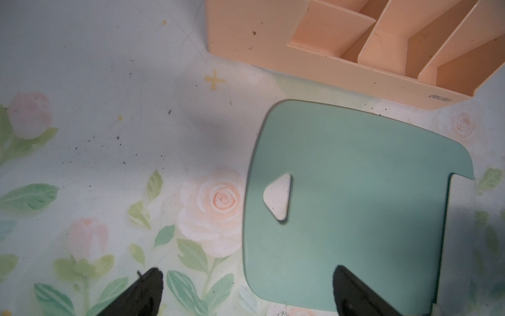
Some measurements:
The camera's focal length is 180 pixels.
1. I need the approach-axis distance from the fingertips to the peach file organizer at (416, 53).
185 mm.
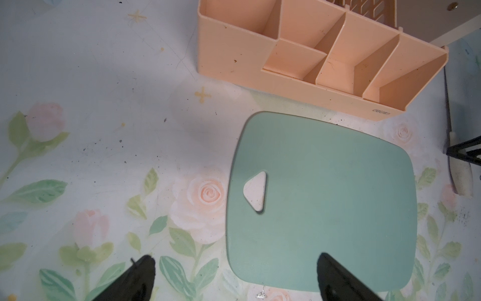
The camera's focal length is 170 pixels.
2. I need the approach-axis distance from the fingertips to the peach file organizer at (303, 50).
186 mm.
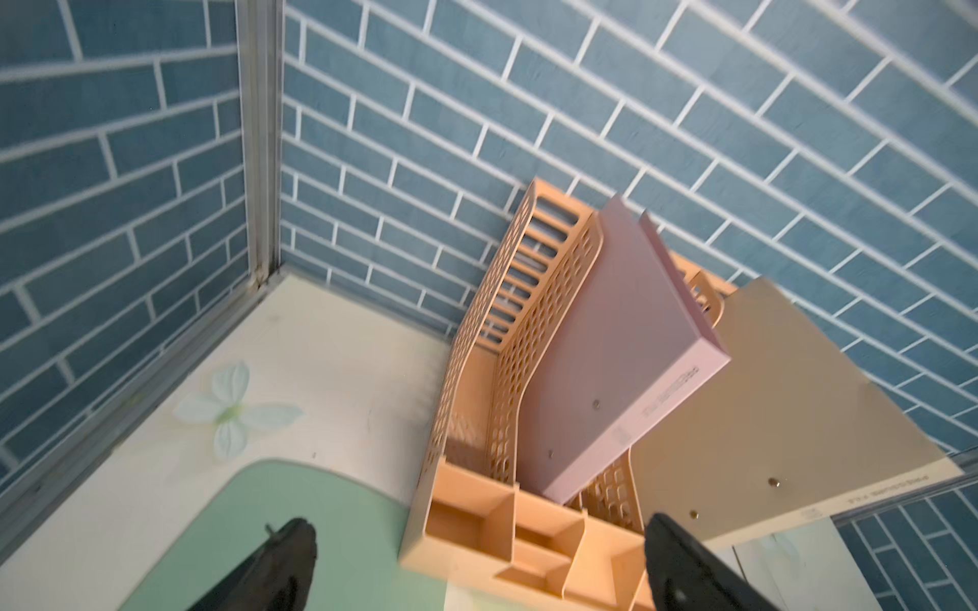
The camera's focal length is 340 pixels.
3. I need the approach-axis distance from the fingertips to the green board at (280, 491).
173 mm.
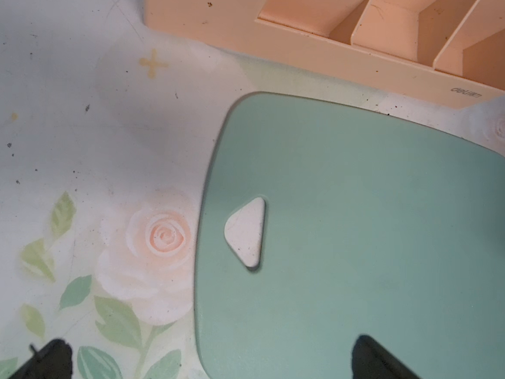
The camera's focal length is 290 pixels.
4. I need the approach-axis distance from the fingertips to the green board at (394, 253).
146 mm.
